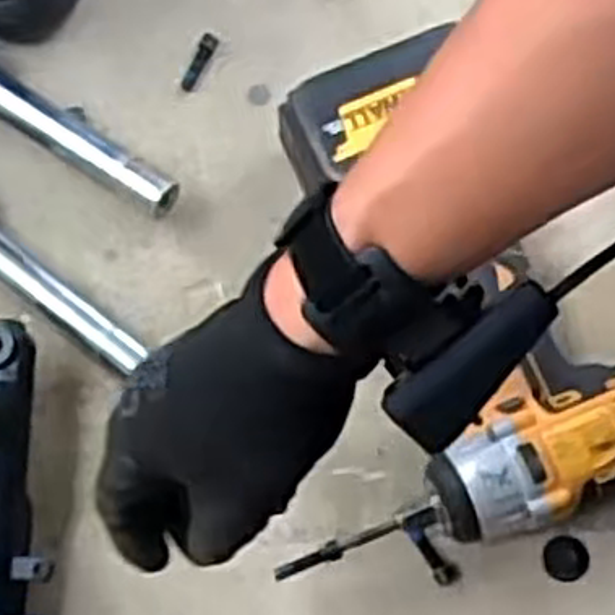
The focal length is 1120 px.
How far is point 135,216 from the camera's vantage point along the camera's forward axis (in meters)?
0.657

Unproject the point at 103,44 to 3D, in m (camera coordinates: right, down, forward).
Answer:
(-0.125, -0.161, 0.693)

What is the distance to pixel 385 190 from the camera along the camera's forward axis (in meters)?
0.349

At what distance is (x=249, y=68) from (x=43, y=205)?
0.150 metres

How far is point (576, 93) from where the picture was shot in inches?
12.54

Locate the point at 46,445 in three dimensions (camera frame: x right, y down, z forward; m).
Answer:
(-0.146, 0.077, 0.623)

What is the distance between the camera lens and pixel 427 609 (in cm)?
59.5

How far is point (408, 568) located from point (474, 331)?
0.255m

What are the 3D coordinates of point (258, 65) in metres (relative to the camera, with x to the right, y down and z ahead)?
(-0.030, -0.147, 0.692)

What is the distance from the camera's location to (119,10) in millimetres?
704

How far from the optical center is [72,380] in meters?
0.631

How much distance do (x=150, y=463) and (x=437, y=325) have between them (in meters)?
0.121

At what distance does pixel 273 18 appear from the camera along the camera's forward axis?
702 mm

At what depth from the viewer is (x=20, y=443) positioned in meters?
0.584

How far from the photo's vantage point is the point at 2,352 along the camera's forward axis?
1.934ft
